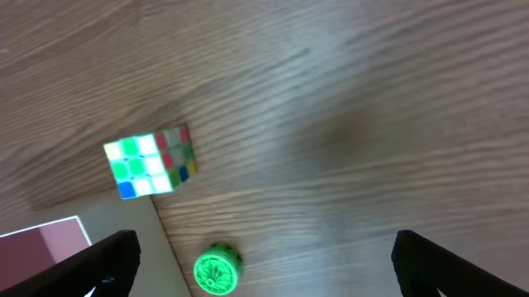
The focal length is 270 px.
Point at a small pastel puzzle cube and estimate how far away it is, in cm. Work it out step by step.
Pixel: (151, 159)
Opposite edges: (145, 134), (157, 193)
Span in the image = sqrt((157 - 145)^2 + (193 - 134)^2) = 60 px
True span ≈ 5.5 cm
Distance from the camera = focal length * true span / span in the image = 270 * 5.5 / 60 = 24.8 cm
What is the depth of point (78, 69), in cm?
30.3
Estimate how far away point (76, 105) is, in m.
0.314
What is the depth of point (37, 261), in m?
0.353
